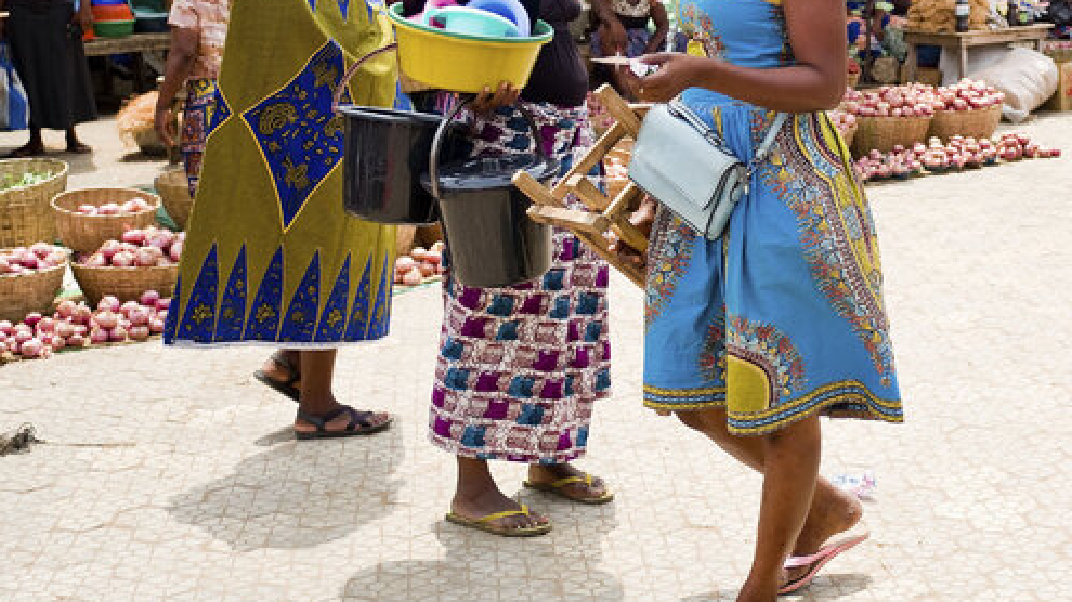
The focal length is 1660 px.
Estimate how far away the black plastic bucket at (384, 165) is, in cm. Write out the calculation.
Endpoints: (390, 108), (390, 224)
Real size ≈ 25.6 cm
Apparent size = 224 - 108 = 116 px
Distance = focal length · real size / apparent size = 1660 · 25.6 / 116 = 366.3 cm
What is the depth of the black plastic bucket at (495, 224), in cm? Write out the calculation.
Endpoints: (495, 159), (495, 288)
Real size ≈ 27.7 cm
Apparent size = 288 - 159 = 129 px
Distance = focal length · real size / apparent size = 1660 · 27.7 / 129 = 356.4 cm
